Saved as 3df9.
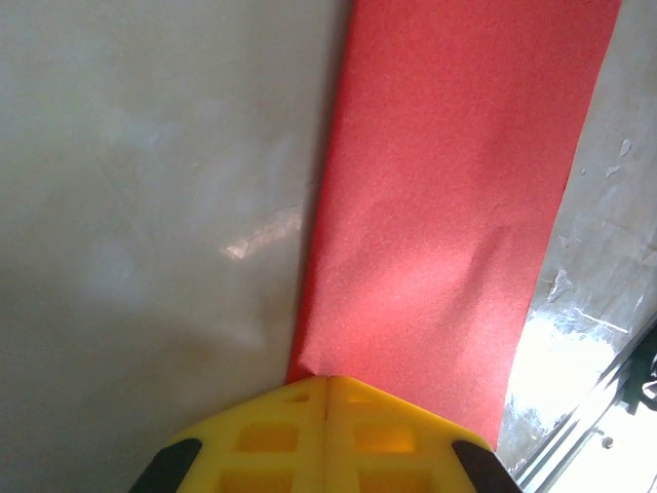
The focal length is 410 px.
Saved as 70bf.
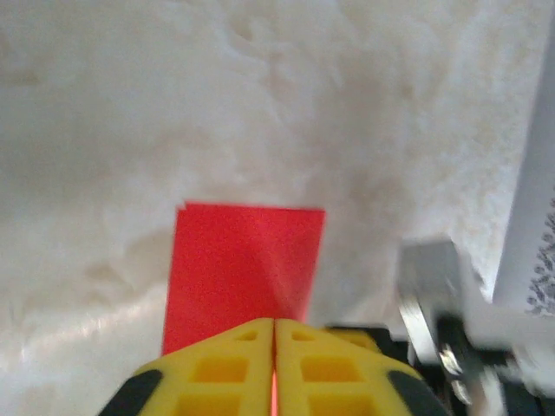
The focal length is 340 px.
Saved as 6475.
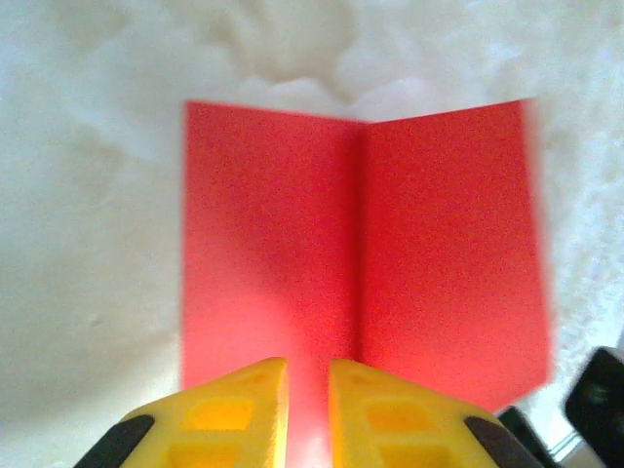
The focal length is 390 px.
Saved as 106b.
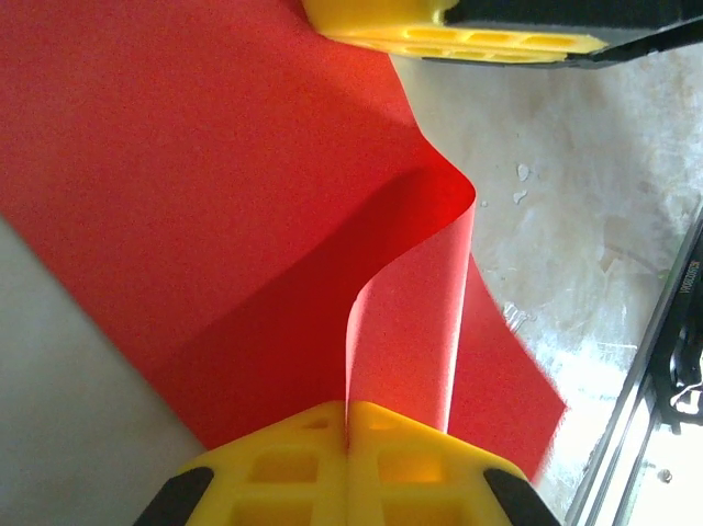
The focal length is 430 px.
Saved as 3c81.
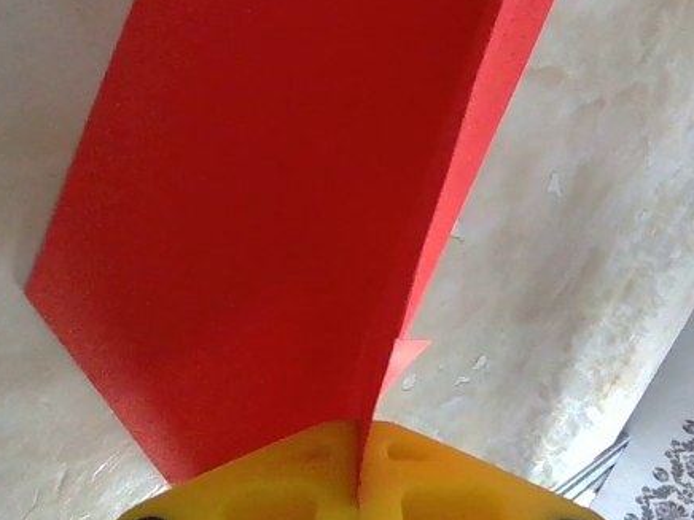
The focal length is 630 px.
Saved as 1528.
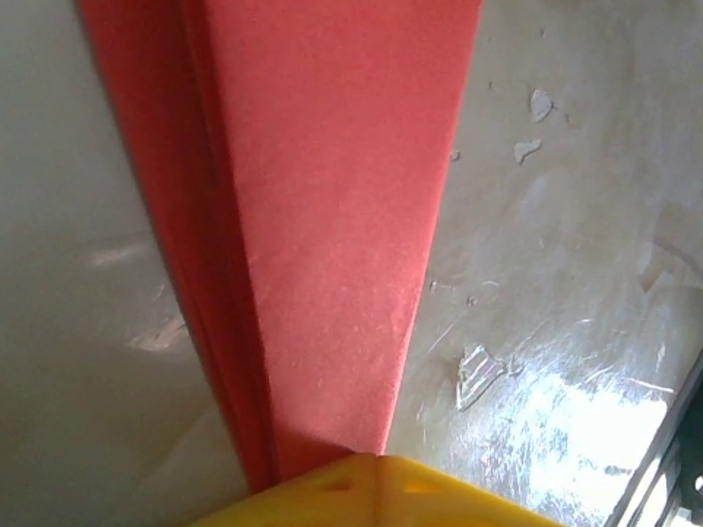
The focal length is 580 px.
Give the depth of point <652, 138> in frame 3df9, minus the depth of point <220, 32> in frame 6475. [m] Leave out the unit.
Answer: 0.079
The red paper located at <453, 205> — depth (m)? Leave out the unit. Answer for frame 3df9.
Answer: 0.098
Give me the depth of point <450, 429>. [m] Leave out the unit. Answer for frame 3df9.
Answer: 0.067
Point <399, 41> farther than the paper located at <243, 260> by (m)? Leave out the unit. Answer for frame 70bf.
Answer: 0.052
